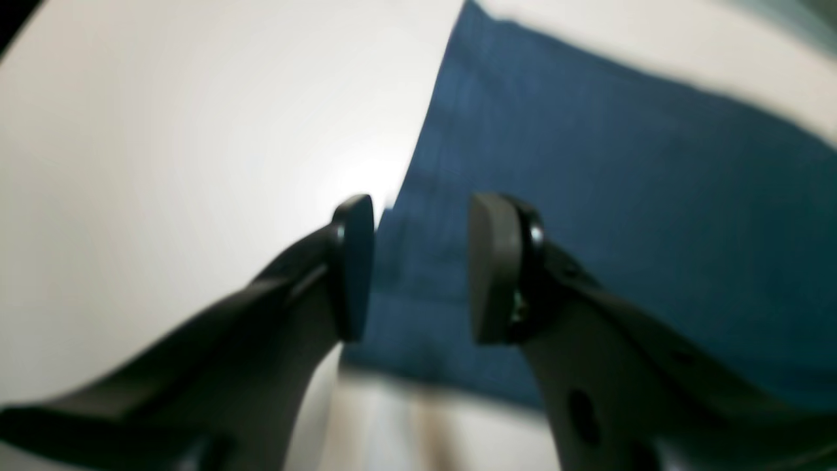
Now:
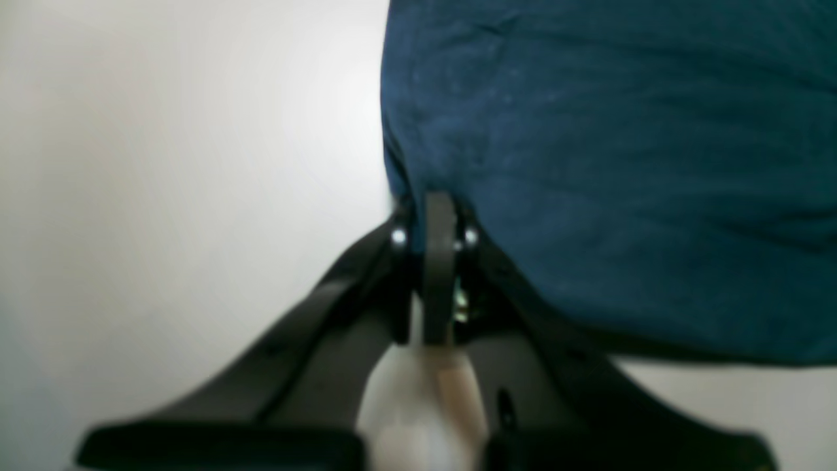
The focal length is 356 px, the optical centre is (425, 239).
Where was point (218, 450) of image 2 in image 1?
on the gripper
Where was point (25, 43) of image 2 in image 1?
[50, 217]
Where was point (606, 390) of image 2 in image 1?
on the gripper
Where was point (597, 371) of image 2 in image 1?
on the gripper
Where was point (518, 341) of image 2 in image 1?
on the gripper
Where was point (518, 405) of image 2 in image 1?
on the gripper
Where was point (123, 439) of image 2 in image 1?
on the gripper
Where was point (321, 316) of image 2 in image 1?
on the gripper
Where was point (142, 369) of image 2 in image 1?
out of view
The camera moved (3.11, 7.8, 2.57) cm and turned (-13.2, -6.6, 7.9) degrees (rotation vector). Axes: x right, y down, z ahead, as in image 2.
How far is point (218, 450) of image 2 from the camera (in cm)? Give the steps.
Match in image 1: it moves with the camera, so can't triangulate
Estimated depth ≈ 3.9 cm
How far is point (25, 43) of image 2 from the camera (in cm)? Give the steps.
Match in image 1: (50, 217)
Lens distortion: too large to triangulate
Estimated depth ≈ 19.4 cm
